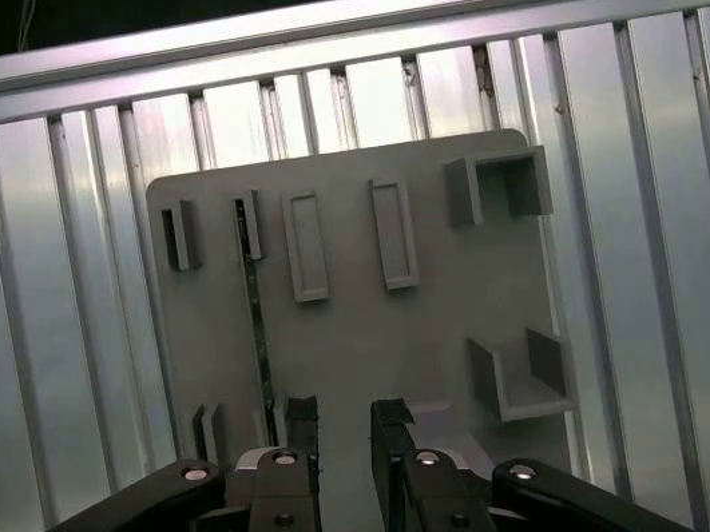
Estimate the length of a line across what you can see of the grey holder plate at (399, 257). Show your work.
Physical span: about 20.4 cm
Opposite edges: (172, 364), (548, 315)
Apparent span = sqrt((548 - 172)^2 + (364 - 315)^2) = 379 px
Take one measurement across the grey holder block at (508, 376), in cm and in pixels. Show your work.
Physical span: about 4.9 cm
Opposite edges: (473, 382), (569, 367)
Apparent span = sqrt((569 - 473)^2 + (382 - 367)^2) = 97 px
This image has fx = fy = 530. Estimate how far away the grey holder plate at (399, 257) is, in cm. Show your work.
Depth = focal length * physical span / apparent span = 530 * 20.4 / 379 = 28.5 cm
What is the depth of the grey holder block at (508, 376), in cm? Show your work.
Depth = focal length * physical span / apparent span = 530 * 4.9 / 97 = 26.8 cm
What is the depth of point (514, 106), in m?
0.29
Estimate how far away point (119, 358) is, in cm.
29.2
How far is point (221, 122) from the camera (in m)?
0.29
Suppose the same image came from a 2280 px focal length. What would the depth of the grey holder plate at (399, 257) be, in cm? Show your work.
Depth = focal length * physical span / apparent span = 2280 * 20.4 / 379 = 122.7 cm
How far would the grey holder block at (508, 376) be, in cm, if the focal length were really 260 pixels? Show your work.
Depth = focal length * physical span / apparent span = 260 * 4.9 / 97 = 13.1 cm
